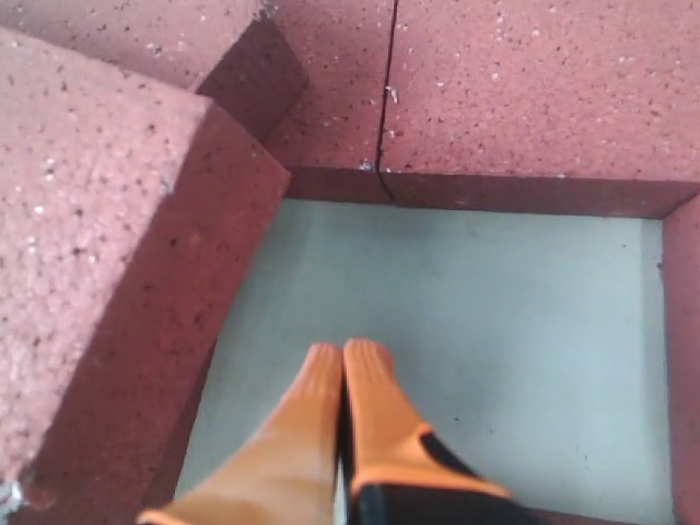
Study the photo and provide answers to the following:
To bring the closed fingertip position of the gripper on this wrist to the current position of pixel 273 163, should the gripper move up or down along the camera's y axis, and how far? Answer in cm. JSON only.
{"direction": "up", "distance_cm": 5.3}

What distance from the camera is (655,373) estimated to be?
212mm

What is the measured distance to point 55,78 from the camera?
127 millimetres

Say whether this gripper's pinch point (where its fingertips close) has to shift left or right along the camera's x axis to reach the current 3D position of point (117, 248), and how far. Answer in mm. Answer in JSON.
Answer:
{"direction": "left", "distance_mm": 48}

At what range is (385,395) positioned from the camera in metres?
0.092

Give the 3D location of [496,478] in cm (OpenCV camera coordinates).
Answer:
(5.9, 9.6, 21.8)

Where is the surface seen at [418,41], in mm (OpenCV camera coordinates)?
(28, -79, 215)

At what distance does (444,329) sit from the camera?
0.236 m

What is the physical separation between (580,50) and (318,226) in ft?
0.437

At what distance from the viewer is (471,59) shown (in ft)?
0.683

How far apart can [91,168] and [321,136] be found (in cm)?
11.0

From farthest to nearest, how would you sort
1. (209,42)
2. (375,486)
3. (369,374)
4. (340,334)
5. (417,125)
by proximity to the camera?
1. (340,334)
2. (417,125)
3. (209,42)
4. (369,374)
5. (375,486)

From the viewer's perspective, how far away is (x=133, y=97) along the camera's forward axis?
12.0cm

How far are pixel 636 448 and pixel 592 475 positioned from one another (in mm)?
19

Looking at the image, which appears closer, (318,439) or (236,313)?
(318,439)

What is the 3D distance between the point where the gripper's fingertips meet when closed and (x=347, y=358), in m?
0.017

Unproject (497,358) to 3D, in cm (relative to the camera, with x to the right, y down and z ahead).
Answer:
(6.3, 5.0, 22.8)

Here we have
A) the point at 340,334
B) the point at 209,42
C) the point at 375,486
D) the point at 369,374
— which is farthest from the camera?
the point at 340,334

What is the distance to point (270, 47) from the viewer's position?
19.0 centimetres

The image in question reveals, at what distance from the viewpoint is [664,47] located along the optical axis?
192 mm

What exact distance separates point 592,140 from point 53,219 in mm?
169

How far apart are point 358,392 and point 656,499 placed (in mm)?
173

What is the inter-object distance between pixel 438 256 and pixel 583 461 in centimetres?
9.9

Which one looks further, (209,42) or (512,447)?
(512,447)

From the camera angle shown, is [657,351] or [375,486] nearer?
[375,486]

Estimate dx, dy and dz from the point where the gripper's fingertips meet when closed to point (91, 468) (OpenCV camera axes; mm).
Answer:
(-58, 20, 4)

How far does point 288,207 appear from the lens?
26.8cm
